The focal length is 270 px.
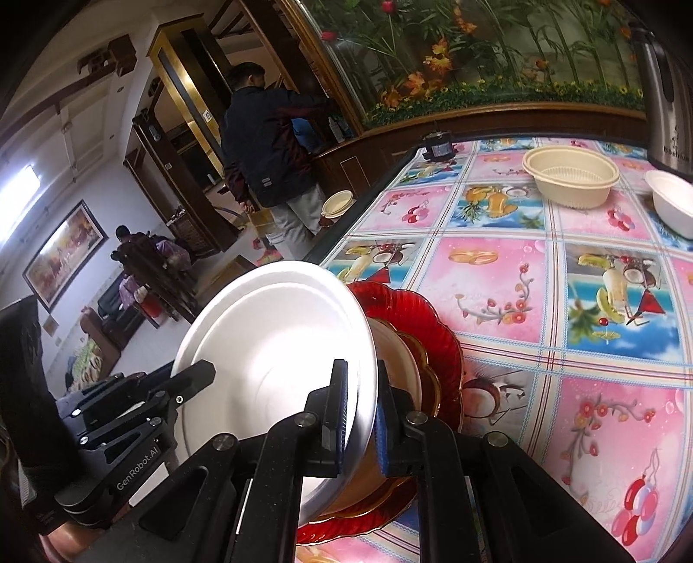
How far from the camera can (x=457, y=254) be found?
0.268 m

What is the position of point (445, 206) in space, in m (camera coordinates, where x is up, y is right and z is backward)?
(0.129, 0.130, -0.345)

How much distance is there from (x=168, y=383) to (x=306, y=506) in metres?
0.114

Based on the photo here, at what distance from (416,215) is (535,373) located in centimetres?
27.4

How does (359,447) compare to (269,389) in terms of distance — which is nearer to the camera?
(359,447)

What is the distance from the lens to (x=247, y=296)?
16.9cm

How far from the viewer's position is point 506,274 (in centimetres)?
22.0

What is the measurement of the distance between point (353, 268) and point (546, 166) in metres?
0.329

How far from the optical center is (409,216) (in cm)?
36.7

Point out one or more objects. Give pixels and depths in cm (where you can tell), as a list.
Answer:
- tan plate (399, 360): 14.8 cm
- beige bowl (572, 173)
- red glass plate (416, 312)
- white bowl (671, 199)

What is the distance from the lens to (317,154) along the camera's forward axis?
134.2 cm

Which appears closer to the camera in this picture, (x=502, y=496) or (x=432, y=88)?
(x=502, y=496)

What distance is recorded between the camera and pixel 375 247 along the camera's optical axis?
34.5cm

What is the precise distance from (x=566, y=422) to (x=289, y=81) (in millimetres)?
1747

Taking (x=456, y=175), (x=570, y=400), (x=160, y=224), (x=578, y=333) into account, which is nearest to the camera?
(x=570, y=400)

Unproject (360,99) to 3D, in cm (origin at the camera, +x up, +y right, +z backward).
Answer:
(109.5, 3.6, -117.1)

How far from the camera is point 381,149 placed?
1.287m

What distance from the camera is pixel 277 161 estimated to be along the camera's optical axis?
1138 mm
